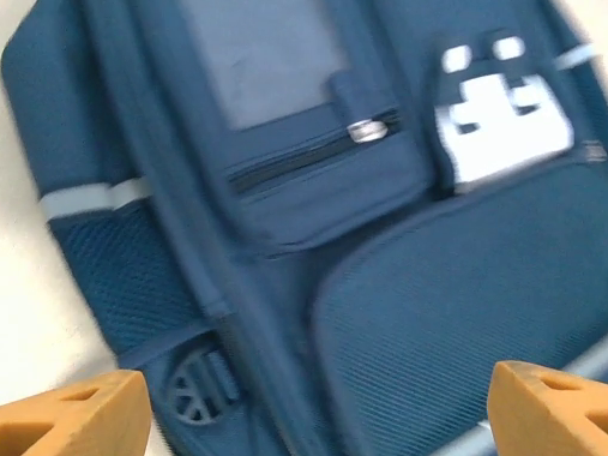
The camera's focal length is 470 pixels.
depth from camera for the student bag at <387, 207>
Around 24.0 centimetres.
depth from camera for point <456, 229>
Around 24.5 centimetres.
depth from camera for point <290, 246>
Around 21.8 centimetres.
depth from camera for point <339, 1>
Around 26.3 centimetres.
depth from camera for point <554, 25>
Around 33.7 centimetres.
depth from camera for point <92, 289>
Around 20.1 centimetres.
How far away from the viewer does point <181, 435> sit?
Maybe 20.3 centimetres.
